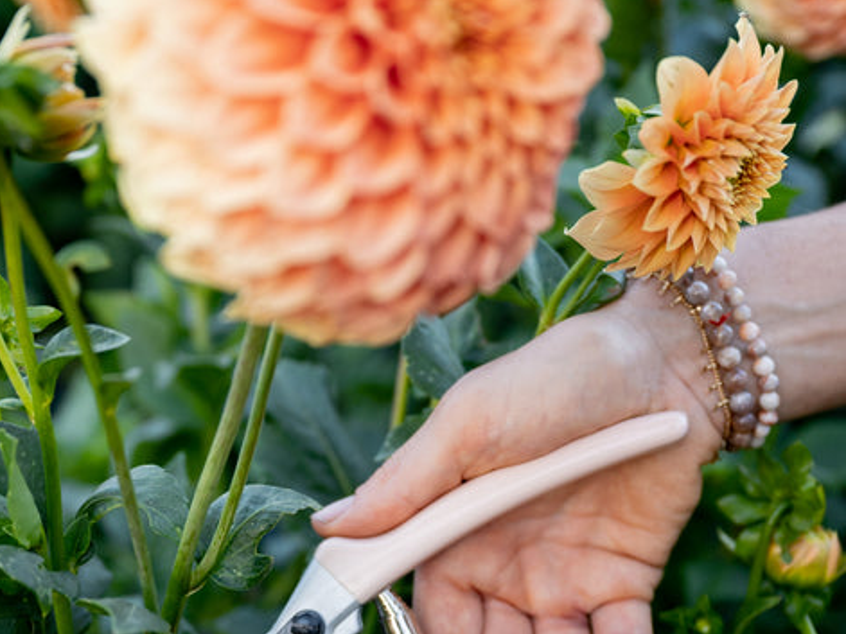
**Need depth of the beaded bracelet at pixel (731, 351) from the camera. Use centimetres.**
62.3

